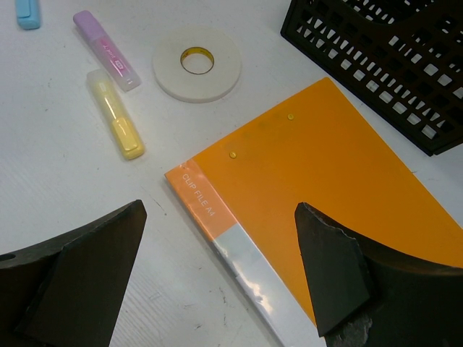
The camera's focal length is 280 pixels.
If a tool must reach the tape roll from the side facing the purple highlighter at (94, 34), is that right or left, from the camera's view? Left.
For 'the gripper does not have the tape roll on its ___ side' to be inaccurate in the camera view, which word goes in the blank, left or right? Left.
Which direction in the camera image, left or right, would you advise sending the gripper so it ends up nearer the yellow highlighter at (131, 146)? Left.
